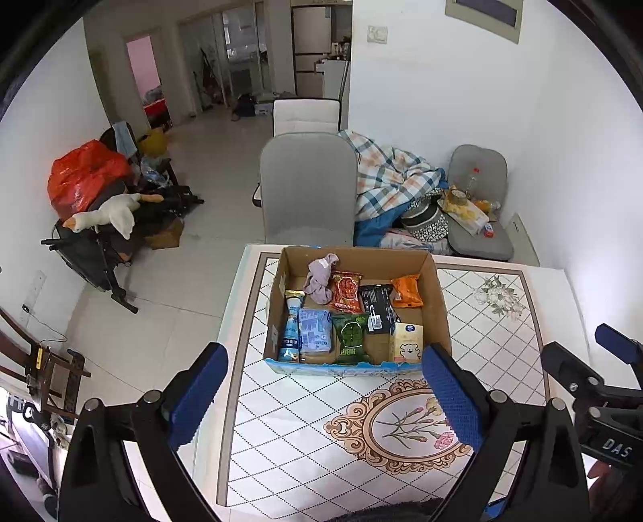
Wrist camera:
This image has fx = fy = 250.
Say the depth of the surface at (159, 90). Answer in m.
Answer: About 2.947 m.
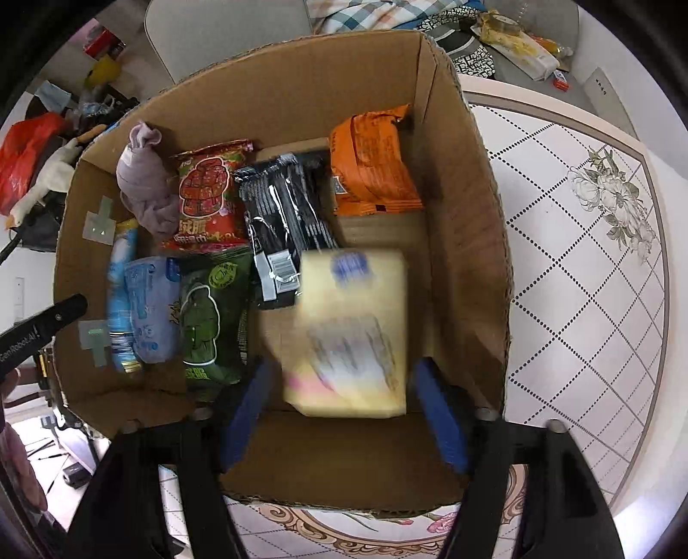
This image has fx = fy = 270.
Say the depth of the surface at (234, 247). Answer in m.
Answer: About 0.196 m.
